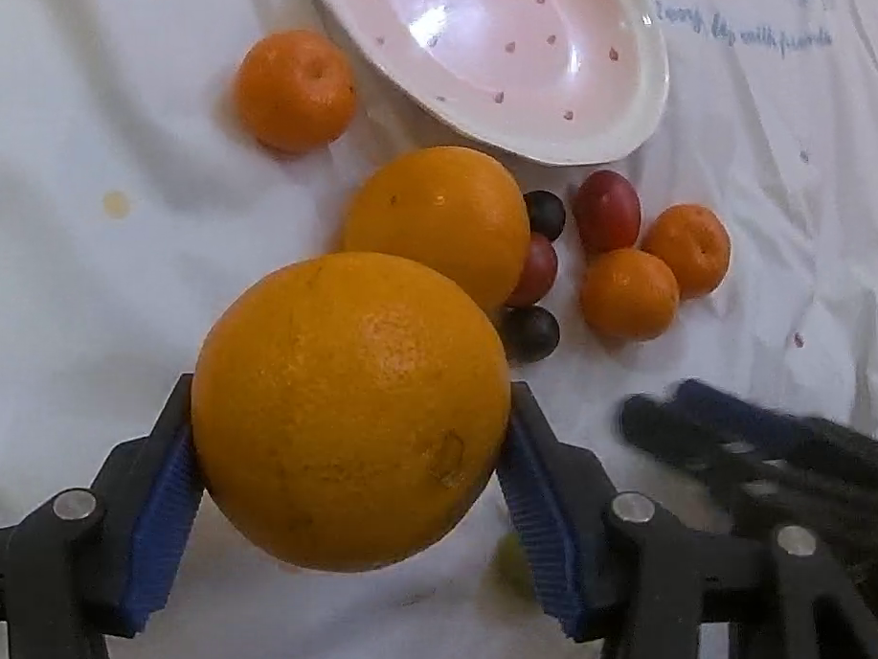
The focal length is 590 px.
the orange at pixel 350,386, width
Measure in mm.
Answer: roughly 56 mm
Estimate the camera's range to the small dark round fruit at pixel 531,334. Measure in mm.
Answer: roughly 220 mm
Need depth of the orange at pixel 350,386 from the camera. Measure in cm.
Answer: roughly 9.0 cm
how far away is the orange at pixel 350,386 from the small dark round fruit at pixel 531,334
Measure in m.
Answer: roughly 0.148 m
